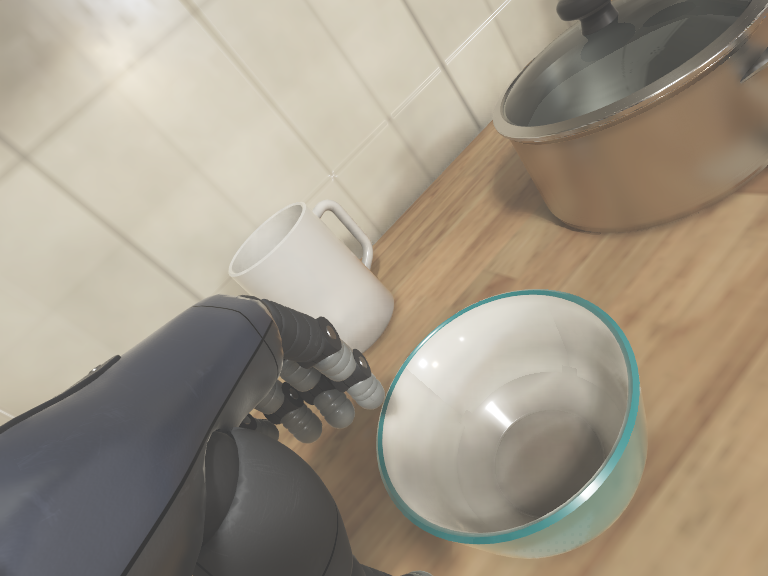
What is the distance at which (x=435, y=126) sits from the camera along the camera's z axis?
57.6cm

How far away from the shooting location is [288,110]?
1.611 ft

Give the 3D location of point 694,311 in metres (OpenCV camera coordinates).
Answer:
(0.176, 0.013, 0.258)

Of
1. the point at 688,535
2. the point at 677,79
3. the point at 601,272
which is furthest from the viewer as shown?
the point at 601,272

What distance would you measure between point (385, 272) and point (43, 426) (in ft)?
1.447

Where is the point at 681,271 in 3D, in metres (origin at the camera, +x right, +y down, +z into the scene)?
(0.183, -0.010, 0.281)

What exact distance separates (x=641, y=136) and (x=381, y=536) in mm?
290

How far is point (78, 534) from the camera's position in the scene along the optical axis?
0.062m

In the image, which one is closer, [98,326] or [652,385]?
[652,385]

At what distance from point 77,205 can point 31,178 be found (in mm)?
40

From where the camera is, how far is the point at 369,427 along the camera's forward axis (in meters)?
0.356

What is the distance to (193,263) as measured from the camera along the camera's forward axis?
0.484m

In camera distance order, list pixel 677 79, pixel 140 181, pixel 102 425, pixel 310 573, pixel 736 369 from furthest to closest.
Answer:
pixel 140 181
pixel 677 79
pixel 736 369
pixel 310 573
pixel 102 425

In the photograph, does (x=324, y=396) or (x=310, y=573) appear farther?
(x=324, y=396)

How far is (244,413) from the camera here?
4.34 inches

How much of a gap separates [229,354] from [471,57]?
57.9 centimetres

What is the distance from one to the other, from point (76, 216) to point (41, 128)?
0.079 meters

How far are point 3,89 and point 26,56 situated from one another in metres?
0.034

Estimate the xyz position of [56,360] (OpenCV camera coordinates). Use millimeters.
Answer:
(-321, 71, 447)

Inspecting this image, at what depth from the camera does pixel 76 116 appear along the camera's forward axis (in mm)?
410

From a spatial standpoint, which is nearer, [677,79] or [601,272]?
[677,79]

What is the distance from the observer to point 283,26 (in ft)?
1.540

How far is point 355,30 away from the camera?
1.652ft
